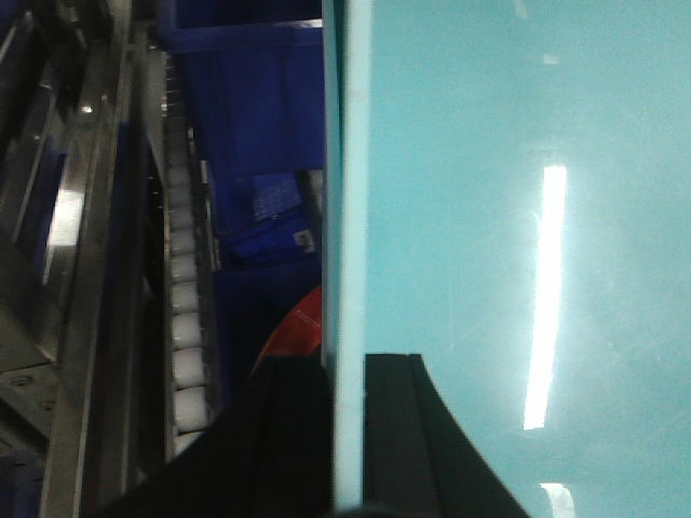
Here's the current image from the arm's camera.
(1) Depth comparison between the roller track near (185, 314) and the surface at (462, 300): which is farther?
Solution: the roller track near (185, 314)
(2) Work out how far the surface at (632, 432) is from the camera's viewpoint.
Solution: 7.8 inches
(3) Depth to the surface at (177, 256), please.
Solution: 22.2 inches
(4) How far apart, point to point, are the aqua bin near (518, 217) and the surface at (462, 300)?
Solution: 1.5 inches
